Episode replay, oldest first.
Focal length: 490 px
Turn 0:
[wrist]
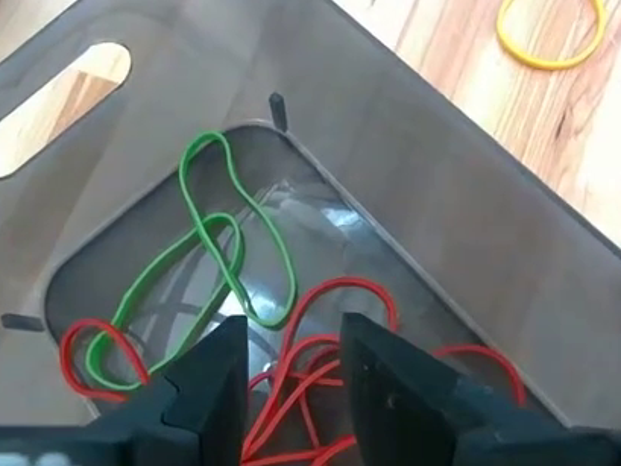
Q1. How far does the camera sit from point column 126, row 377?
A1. 6.7 in.

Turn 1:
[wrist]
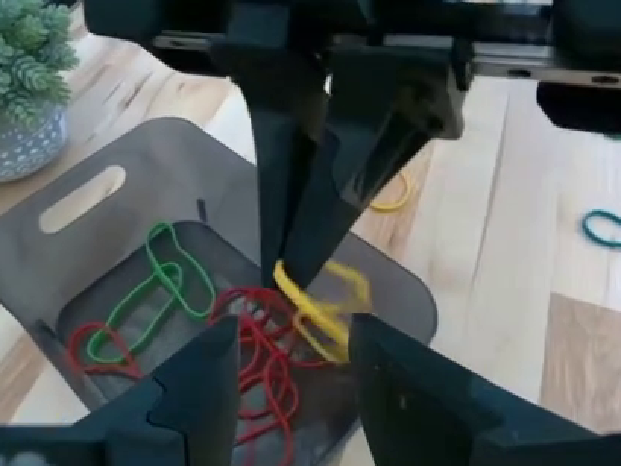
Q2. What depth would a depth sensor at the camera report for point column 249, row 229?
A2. The camera is 13.1 in from point column 249, row 229.

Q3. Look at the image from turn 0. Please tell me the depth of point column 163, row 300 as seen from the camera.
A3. The depth is 7.1 in.

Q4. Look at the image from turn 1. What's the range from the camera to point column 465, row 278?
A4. It's 12.4 in away.

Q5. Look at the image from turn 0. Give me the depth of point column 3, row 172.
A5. That's 8.0 in.

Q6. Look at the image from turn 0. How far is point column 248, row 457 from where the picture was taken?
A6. It's roughly 6.3 in from the lens.

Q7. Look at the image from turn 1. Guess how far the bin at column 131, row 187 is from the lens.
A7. Its depth is about 11.7 in.

